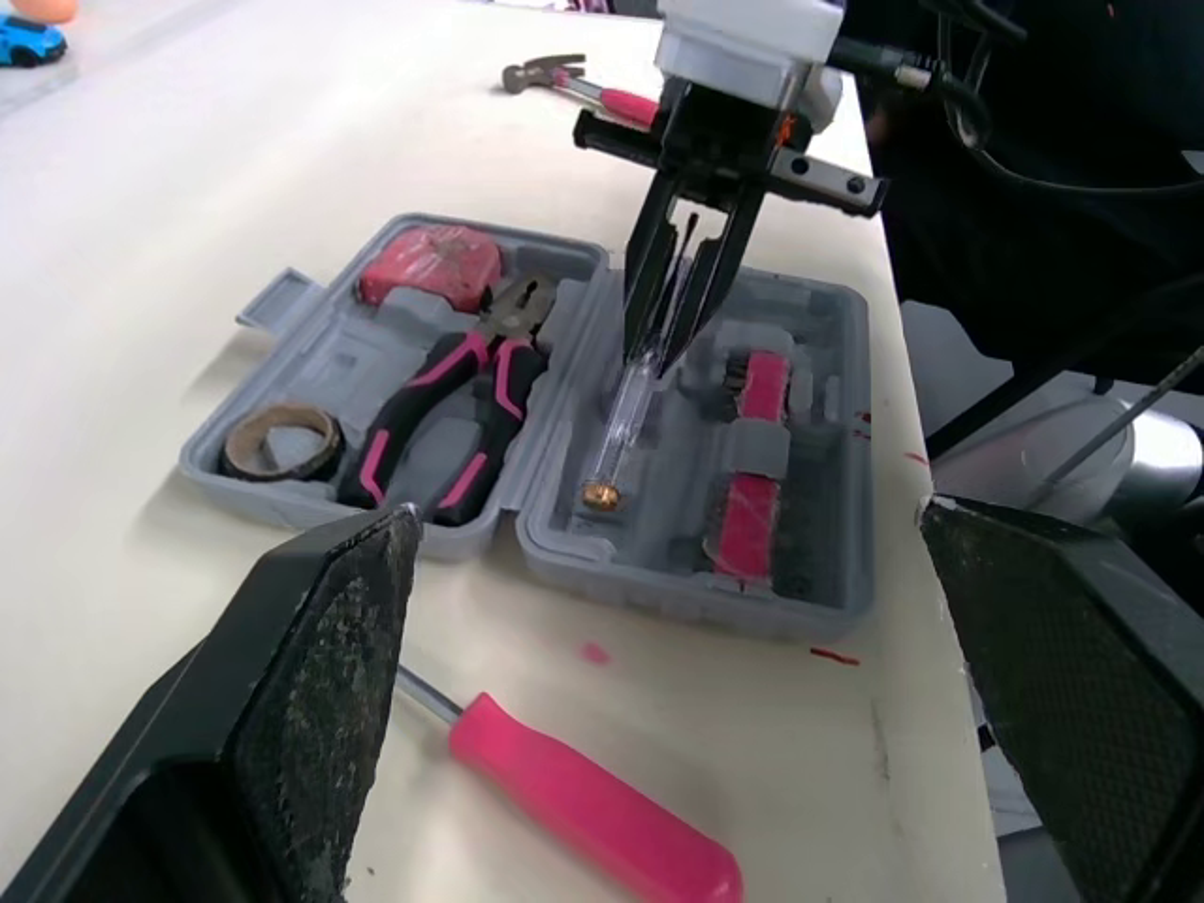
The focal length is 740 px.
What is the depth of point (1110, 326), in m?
0.818
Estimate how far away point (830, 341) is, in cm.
34.2
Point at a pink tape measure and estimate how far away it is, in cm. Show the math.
Position in the image: (433, 264)
Edge pixels: (372, 261), (501, 271)
Apparent span = sqrt((501 - 372)^2 + (271 - 261)^2) = 129 px
True span: about 6.2 cm
Distance = focal length * true span / apparent span = 740 * 6.2 / 129 = 35.6 cm
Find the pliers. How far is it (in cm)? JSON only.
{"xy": [469, 375], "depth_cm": 30.5}
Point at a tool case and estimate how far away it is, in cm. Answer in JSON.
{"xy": [855, 478], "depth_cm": 27.3}
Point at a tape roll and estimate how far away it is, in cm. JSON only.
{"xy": [262, 459], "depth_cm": 26.5}
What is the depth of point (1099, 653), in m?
0.068
